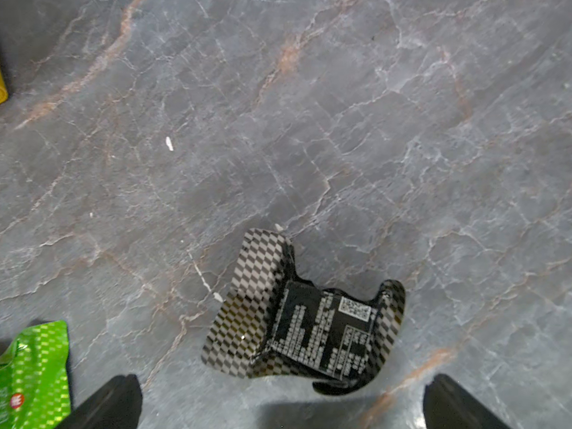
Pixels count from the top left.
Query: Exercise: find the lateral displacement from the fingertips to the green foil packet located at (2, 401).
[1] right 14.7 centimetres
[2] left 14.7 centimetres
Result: 2
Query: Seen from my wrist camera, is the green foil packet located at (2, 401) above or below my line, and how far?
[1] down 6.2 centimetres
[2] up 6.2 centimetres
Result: 1
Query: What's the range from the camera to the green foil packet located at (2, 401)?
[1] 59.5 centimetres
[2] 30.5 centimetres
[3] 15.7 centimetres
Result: 3
